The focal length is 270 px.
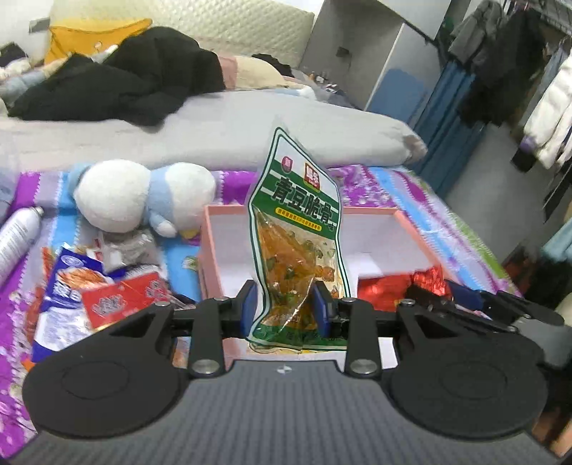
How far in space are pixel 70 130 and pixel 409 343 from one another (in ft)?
2.236

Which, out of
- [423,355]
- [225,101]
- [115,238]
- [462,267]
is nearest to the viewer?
[423,355]

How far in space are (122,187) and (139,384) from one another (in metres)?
0.345

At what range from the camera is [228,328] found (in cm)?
9.7

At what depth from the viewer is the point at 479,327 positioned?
123 millimetres

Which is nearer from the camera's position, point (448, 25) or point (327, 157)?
point (327, 157)

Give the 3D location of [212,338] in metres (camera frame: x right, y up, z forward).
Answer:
(-0.022, -0.034, 0.073)

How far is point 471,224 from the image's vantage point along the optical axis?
1.958 meters

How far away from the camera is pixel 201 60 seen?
0.644 metres

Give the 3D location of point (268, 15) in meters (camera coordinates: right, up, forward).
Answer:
(-0.114, 1.388, 1.376)

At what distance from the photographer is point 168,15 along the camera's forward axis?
112.3cm

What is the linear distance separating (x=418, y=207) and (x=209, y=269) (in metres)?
0.682

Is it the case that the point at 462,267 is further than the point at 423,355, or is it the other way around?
the point at 462,267

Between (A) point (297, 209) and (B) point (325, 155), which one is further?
(B) point (325, 155)

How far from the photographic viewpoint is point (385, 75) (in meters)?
1.581

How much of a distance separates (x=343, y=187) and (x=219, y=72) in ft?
1.655

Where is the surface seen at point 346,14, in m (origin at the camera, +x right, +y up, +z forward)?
(0.468, 1.615, 1.548)

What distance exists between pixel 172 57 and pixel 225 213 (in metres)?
0.608

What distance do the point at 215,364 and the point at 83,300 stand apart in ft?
0.837

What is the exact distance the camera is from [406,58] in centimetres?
154.3

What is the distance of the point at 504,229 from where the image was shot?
1660 millimetres

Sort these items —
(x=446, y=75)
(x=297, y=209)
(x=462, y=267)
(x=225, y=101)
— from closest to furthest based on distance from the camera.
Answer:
(x=297, y=209), (x=462, y=267), (x=225, y=101), (x=446, y=75)

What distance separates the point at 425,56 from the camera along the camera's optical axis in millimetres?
1580
